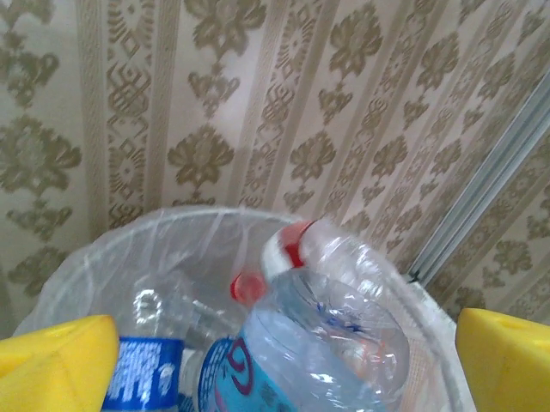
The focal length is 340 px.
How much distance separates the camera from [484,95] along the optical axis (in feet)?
1.635

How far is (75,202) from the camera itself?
307 millimetres

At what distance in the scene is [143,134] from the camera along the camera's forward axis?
0.296m

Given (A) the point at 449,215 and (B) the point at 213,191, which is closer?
(B) the point at 213,191

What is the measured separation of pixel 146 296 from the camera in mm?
273

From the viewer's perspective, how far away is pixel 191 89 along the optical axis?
291 mm

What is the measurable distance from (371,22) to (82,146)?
29.5cm

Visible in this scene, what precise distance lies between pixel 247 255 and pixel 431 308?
1.738 ft

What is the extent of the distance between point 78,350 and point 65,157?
250 millimetres

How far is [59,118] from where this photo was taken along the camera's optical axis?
0.257 meters

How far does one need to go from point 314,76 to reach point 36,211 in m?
0.290

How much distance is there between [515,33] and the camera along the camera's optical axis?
1.447ft

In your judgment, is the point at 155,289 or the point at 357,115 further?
the point at 357,115

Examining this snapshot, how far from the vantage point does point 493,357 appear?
0.254ft

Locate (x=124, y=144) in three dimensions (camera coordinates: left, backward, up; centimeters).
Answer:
(13.6, -29.4, 5.5)

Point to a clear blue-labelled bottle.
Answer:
(332, 330)

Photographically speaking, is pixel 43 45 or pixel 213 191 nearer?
pixel 43 45

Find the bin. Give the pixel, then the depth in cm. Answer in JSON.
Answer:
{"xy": [162, 220], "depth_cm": 26.6}

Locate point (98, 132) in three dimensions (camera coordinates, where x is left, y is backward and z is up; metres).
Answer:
(0.150, -0.277, 0.062)
